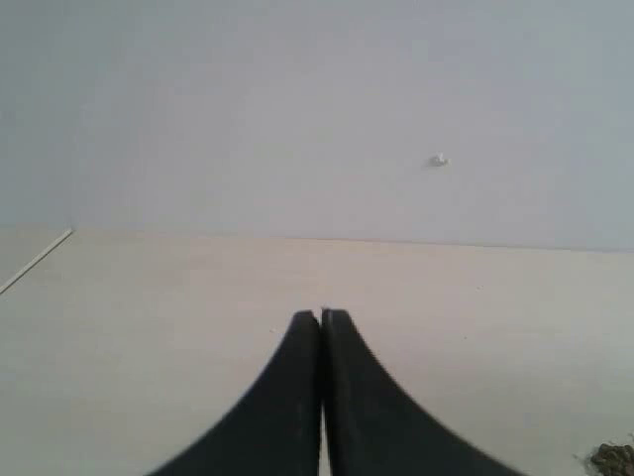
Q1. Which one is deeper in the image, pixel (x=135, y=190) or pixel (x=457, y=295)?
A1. pixel (x=135, y=190)

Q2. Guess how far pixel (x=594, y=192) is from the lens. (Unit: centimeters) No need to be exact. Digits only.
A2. 65

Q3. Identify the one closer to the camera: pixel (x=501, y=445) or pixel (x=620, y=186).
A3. pixel (x=501, y=445)

